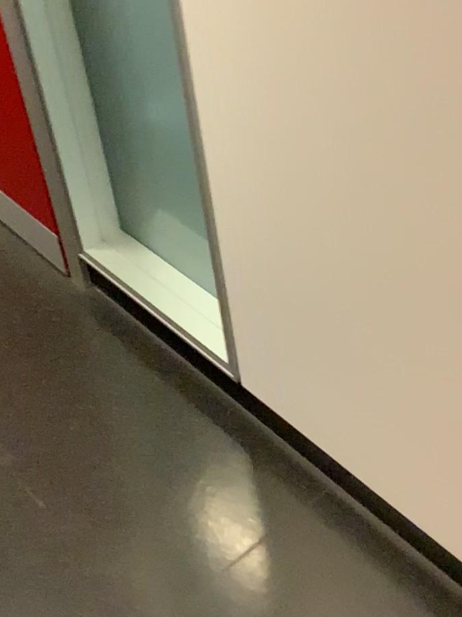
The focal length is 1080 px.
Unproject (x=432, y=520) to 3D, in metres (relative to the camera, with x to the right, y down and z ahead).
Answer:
(0.26, 0.27, 1.42)

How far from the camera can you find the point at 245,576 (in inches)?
59.9

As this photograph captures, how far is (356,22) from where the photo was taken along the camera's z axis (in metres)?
1.01

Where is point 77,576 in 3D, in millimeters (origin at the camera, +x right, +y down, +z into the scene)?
(-217, 376, 1551)

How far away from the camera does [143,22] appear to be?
5.18ft

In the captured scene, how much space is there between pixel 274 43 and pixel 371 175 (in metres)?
0.17

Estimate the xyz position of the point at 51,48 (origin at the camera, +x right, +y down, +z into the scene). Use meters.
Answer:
(-0.29, -0.42, 1.71)

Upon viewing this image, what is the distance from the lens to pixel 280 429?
1667 mm

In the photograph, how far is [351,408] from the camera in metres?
1.44

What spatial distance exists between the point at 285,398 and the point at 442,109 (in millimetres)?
691

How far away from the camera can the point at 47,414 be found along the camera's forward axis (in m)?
1.80

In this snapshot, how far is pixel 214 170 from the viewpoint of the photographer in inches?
55.8

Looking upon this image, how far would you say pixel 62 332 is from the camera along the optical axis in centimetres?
196

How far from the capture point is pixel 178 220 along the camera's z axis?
1.82 m
